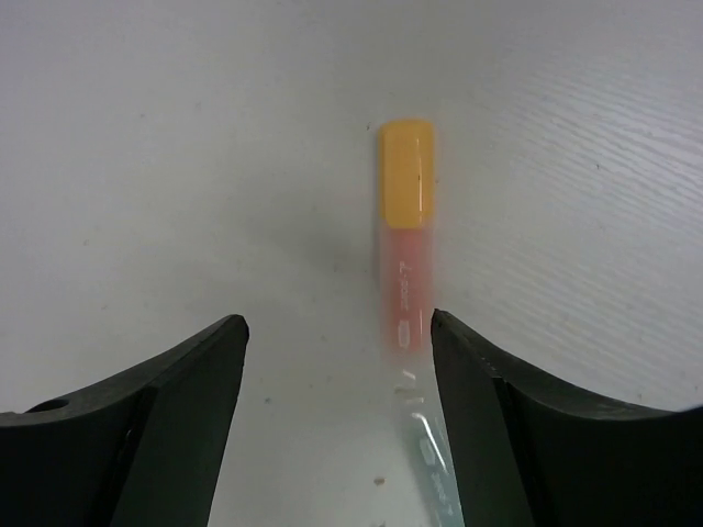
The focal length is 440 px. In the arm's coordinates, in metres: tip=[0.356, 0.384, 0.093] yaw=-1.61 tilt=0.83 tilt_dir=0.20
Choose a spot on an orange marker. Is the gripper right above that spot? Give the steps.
Orange marker: at (406, 148)
Where the gripper would land: (374, 298)
Offset right in the image ~ 0.017 m
Offset up in the image ~ 0.065 m
Image right, in the arm's axes = (cos(yaw), sin(yaw)) = (cos(-1.61), sin(-1.61)) = (-0.039, -0.999)
Image up, in the arm's axes = (-sin(yaw), cos(yaw)) = (0.999, -0.039)
Move = offset right * image right + offset up * image up = 0.017 * (-0.039, -0.999) + 0.065 * (0.999, -0.039) = (0.064, -0.020) m
Goal = tip + move = (0.356, 0.384) + (0.064, -0.020) = (0.420, 0.364) m
Distance to move = sqrt(0.064**2 + (-0.020)**2) = 0.067 m
Lined up (within 0.02 m)? 0.067 >= 0.02, so no
